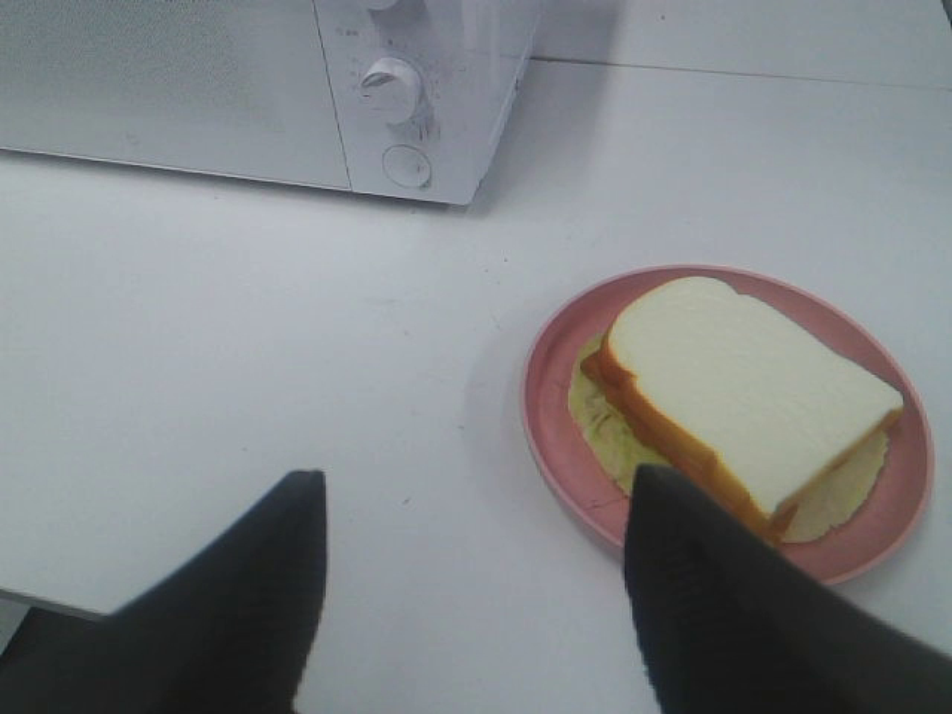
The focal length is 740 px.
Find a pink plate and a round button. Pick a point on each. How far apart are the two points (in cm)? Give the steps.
Pink plate: pixel (854, 546), depth ≈ 35.5 cm
Round button: pixel (408, 170), depth ≈ 52.7 cm
Difference in the image plane ≈ 31.3 cm
Depth difference = 52.7 − 35.5 = 17.2 cm
Distance = √(difference in the image plane² + depth difference²) = √(31.3² + 17.2²) = 35.7 cm
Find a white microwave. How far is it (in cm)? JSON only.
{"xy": [381, 97], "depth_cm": 46.7}
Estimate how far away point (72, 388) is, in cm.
45.8
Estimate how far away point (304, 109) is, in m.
0.510
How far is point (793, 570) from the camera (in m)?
0.087
